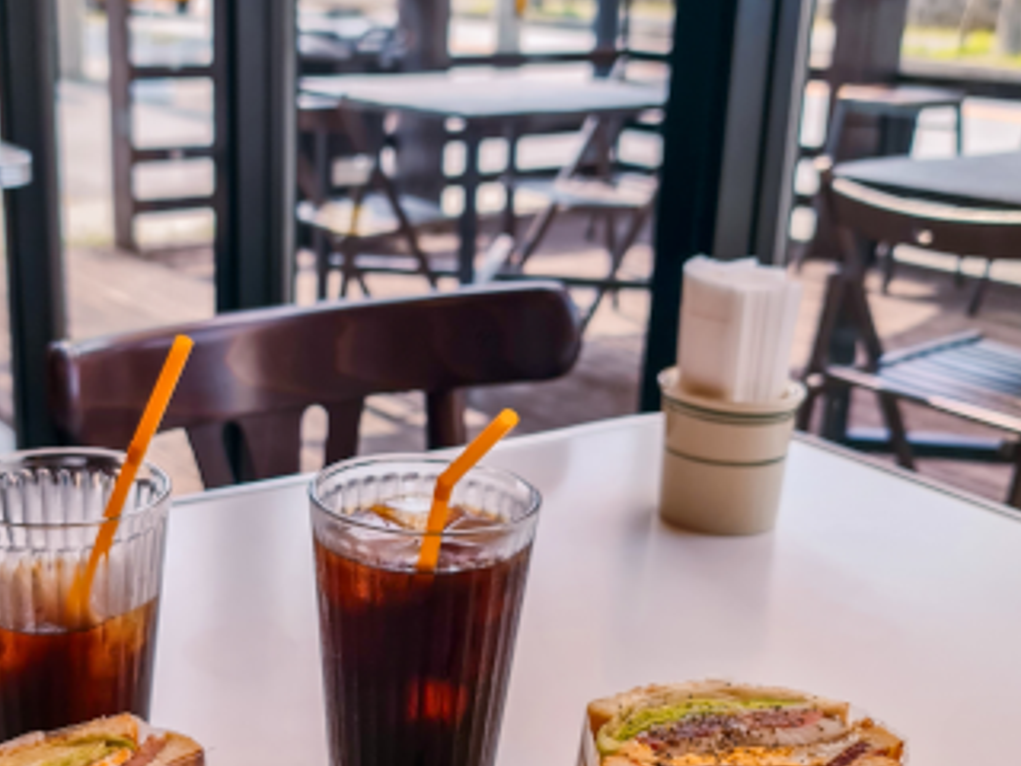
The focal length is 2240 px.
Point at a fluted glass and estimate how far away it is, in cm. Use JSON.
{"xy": [36, 588], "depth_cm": 81.0}
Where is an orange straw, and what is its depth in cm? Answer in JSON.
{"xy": [132, 470], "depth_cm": 81.9}
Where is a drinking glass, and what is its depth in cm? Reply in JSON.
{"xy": [416, 636], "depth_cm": 79.7}
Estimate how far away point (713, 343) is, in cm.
108.4
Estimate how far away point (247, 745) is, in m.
0.883
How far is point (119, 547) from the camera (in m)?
0.812
